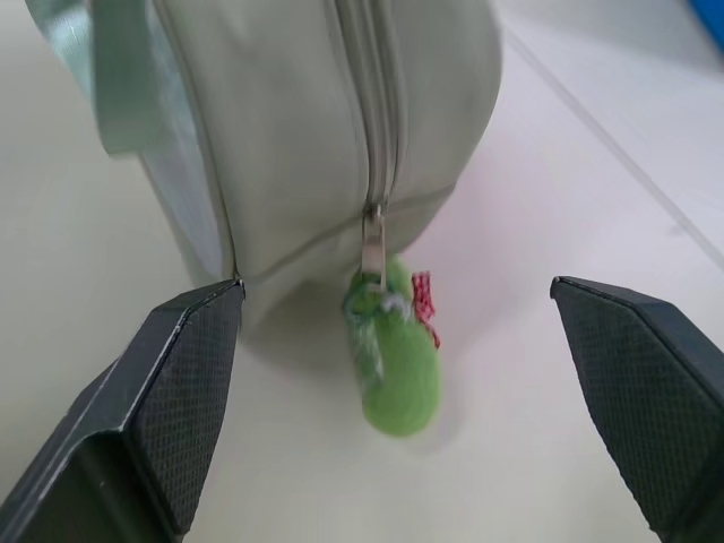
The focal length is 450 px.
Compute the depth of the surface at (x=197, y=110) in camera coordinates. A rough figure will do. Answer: The camera is 0.10 m from the surface at (x=197, y=110).
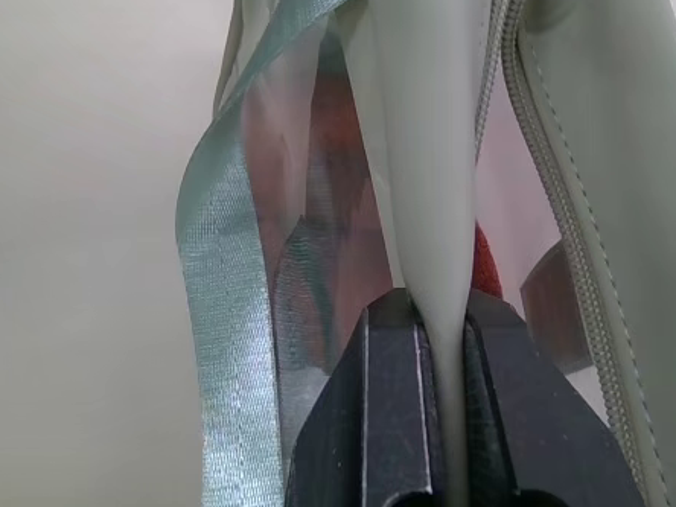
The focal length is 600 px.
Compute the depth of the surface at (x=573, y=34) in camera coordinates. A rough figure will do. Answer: The camera is 0.10 m from the surface at (x=573, y=34).
